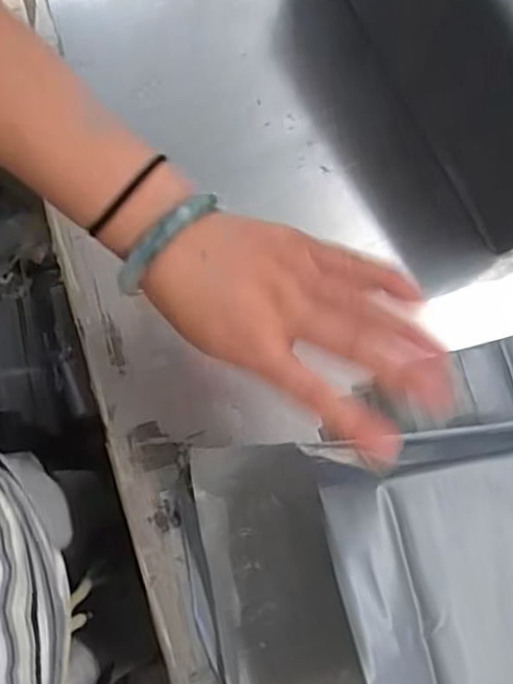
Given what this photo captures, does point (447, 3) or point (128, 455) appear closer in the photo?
point (128, 455)

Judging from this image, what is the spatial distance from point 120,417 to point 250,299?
0.564 ft

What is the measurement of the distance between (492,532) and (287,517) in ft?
0.46

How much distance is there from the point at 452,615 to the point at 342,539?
2.47 inches

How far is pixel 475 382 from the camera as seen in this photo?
1.411 feet

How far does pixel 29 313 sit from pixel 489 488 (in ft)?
2.76

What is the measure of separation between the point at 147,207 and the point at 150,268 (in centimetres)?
2.9

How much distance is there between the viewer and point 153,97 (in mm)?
484

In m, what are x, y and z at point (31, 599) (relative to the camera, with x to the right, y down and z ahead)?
(-0.128, 0.146, 0.375)

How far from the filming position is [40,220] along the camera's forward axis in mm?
1287

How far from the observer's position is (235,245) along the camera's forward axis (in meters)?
0.32

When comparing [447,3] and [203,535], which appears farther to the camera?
[447,3]

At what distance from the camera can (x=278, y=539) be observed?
42.6 centimetres

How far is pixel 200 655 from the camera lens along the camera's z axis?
0.41m

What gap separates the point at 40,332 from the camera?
1025mm

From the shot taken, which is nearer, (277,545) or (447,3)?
(277,545)

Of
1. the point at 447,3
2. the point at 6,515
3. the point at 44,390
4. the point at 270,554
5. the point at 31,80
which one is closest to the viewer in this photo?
the point at 31,80

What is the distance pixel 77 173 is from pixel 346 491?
0.665ft

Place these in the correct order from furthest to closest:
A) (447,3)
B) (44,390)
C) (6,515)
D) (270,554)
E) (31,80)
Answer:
(44,390) → (447,3) → (270,554) → (6,515) → (31,80)

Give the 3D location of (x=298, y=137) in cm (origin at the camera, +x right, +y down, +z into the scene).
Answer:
(3.0, -15.0, 48.7)

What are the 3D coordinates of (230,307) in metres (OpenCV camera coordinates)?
(-0.012, -0.016, 0.309)

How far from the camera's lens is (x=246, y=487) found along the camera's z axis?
39.9 cm

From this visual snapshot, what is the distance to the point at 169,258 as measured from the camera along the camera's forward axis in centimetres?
31.7
